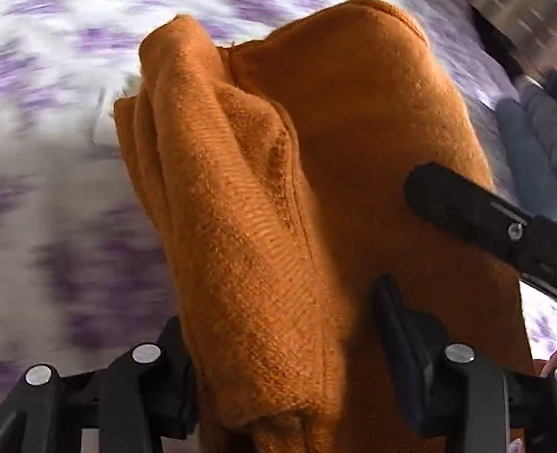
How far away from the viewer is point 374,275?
0.371 ft

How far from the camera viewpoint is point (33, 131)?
165mm

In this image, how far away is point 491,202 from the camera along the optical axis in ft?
0.348

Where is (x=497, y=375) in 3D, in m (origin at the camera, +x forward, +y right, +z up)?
(0.065, 0.046, -0.033)

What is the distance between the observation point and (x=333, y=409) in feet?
0.261

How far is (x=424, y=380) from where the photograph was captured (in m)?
0.071

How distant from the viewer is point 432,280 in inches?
4.46

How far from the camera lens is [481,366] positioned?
6.9 cm

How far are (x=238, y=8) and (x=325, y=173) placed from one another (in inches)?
10.68

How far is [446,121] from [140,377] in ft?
0.432

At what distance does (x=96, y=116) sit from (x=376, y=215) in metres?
0.164

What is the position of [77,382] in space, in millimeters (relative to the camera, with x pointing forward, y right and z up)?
(74, -48, -38)

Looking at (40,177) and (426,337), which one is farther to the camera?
(40,177)

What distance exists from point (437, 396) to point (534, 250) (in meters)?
0.065

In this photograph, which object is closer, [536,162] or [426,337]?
[426,337]

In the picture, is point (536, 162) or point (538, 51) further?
point (538, 51)

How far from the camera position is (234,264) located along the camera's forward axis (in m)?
0.086
